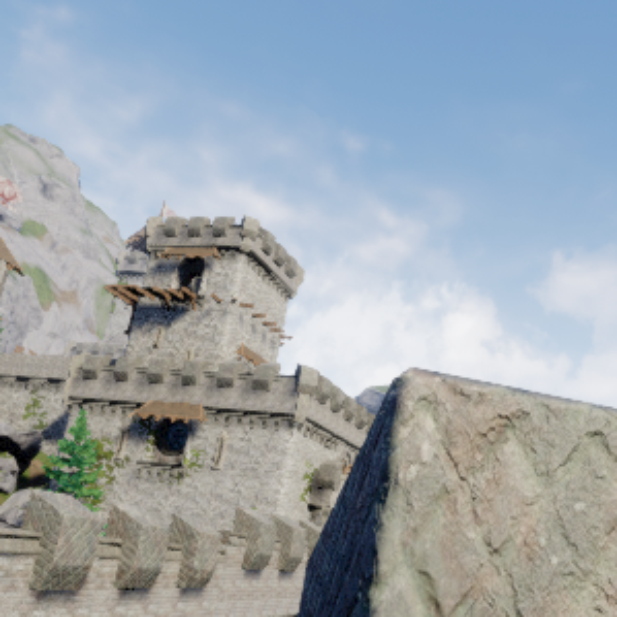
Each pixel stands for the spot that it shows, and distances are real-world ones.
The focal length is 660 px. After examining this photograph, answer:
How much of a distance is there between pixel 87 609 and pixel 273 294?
50.0 meters

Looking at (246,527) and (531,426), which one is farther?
(246,527)

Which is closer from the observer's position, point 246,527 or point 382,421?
point 382,421

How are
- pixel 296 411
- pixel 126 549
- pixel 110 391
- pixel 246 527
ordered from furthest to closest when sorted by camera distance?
1. pixel 110 391
2. pixel 296 411
3. pixel 246 527
4. pixel 126 549

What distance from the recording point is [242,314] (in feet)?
203

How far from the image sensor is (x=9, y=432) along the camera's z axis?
60.7 m

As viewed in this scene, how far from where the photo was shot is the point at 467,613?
4.73ft

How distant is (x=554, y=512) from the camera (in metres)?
1.54

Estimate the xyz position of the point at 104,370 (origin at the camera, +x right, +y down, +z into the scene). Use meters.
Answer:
(-15.51, 5.32, 55.37)

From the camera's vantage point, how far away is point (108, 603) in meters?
18.7

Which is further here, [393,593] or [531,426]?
[531,426]

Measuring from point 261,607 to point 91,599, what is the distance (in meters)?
9.96

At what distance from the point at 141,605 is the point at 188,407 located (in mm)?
31111

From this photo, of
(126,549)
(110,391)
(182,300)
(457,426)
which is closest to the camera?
(457,426)

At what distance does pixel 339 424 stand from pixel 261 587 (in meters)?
27.7

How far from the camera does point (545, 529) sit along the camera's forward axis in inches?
60.0

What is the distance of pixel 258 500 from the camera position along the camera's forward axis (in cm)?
4632

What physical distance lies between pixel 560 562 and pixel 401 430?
0.52 meters

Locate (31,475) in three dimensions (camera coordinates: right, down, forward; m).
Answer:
(-25.26, 16.23, 66.02)

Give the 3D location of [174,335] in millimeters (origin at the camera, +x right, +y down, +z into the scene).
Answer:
(-11291, 2832, 61557)

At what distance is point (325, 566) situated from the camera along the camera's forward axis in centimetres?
210

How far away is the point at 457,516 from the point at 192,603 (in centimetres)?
2314

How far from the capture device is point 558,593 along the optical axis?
1.48m
